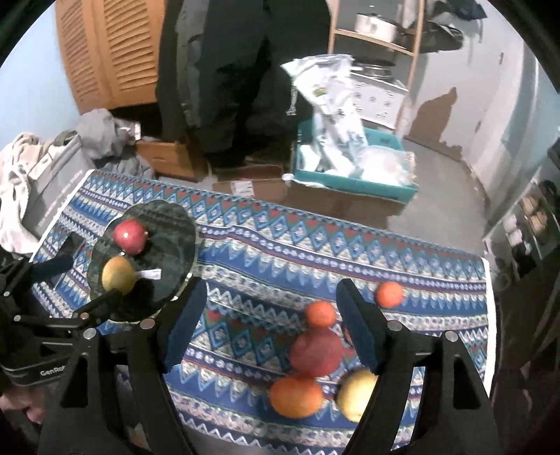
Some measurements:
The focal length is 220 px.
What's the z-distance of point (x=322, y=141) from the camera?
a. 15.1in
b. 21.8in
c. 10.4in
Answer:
b. 21.8in
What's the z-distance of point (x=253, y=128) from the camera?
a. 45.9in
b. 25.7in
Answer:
b. 25.7in
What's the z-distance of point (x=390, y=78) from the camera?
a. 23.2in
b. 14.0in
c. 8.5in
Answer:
a. 23.2in
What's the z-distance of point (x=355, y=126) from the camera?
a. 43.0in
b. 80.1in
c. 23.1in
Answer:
c. 23.1in
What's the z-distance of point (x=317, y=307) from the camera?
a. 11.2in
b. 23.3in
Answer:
a. 11.2in
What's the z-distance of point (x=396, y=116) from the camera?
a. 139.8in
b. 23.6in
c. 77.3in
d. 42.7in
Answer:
b. 23.6in
